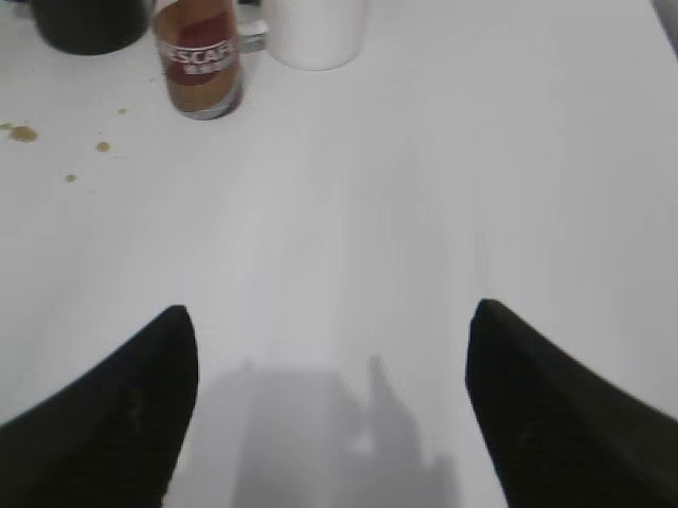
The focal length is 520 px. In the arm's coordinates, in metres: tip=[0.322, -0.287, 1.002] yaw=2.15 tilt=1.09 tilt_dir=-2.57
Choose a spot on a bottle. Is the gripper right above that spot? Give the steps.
Bottle: at (196, 31)
Where the gripper would land: (325, 493)
Offset right in the picture ≈ -0.083 m
Offset up in the picture ≈ 0.254 m
Picture right, in the arm's axes = (cos(yaw), sin(yaw)) = (cos(2.15), sin(2.15)) = (-0.547, 0.837)
Picture up, in the arm's axes = (-sin(yaw), cos(yaw)) = (-0.837, -0.547)
Move = offset right · picture right + offset up · picture up = -0.083 · (-0.547, 0.837) + 0.254 · (-0.837, -0.547) = (-0.167, -0.208) m
New position = tip + move = (0.322, -0.287) + (-0.167, -0.208) = (0.155, -0.495) m
Distance to move = √((-0.167)² + (-0.208)²) = 0.267 m
Lined up (within 0.02 m)? 0.267 ≥ 0.02, so no
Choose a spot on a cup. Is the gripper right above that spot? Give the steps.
Cup: at (314, 34)
Where the gripper would land: (325, 493)
Offset right in the picture ≈ -0.008 m
Offset up in the picture ≈ 0.309 m
Picture right, in the arm's axes = (cos(yaw), sin(yaw)) = (cos(2.15), sin(2.15)) = (-0.547, 0.837)
Picture up, in the arm's axes = (-sin(yaw), cos(yaw)) = (-0.837, -0.547)
Move = offset right · picture right + offset up · picture up = -0.008 · (-0.547, 0.837) + 0.309 · (-0.837, -0.547) = (-0.254, -0.176) m
New position = tip + move = (0.322, -0.287) + (-0.254, -0.176) = (0.068, -0.463) m
Distance to move = √((-0.254)² + (-0.176)²) = 0.309 m
Lined up (within 0.02 m)? 0.309 ≥ 0.02, so no
